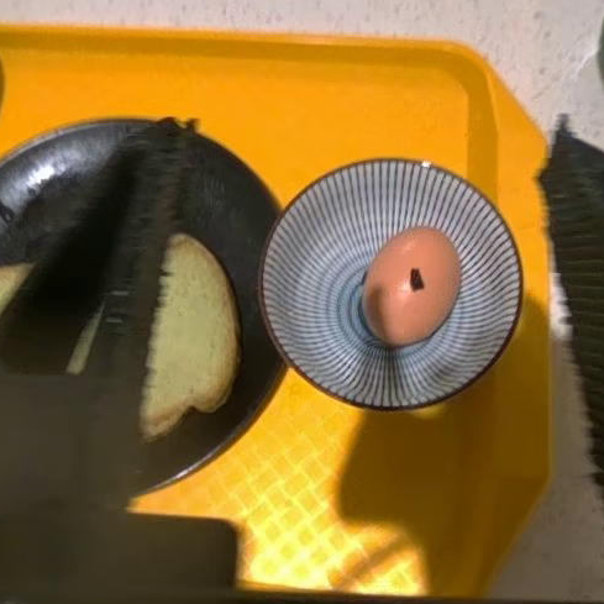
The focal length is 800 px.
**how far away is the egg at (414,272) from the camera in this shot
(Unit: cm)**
Somewhere near 35.4cm.

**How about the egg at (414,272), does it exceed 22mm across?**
Yes.

